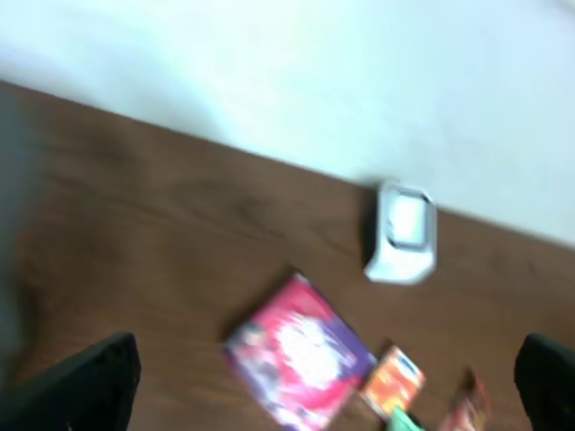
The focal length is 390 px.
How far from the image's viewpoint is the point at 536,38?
1.305 ft

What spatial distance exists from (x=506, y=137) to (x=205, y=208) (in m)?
0.431

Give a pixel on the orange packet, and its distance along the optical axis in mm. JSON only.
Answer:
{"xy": [392, 382], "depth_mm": 461}

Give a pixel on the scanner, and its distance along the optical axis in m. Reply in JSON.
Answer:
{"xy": [403, 234], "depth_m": 0.526}

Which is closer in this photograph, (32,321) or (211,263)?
(32,321)

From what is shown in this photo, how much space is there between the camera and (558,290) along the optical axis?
2.223ft

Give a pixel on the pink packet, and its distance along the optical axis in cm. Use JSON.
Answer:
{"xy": [297, 368], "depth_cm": 40.3}

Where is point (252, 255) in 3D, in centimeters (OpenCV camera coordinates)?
(-4.5, 5.3, 51.8)

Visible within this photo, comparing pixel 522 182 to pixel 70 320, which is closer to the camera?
pixel 70 320

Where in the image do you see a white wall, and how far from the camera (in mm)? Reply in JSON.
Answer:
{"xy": [421, 83], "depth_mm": 461}

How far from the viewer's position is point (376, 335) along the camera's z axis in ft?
1.694

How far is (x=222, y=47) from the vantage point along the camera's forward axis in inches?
17.55

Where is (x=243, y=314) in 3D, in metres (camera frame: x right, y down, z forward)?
(-0.052, 0.119, 0.477)

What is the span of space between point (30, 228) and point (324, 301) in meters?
0.334

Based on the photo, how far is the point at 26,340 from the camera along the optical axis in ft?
1.312

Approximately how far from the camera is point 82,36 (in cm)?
45.1

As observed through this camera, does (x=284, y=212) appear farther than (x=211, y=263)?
Yes

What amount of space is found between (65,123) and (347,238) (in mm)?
409

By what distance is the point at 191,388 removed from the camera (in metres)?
0.421

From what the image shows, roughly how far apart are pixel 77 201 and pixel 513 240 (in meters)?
0.715

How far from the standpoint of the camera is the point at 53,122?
1.712 ft
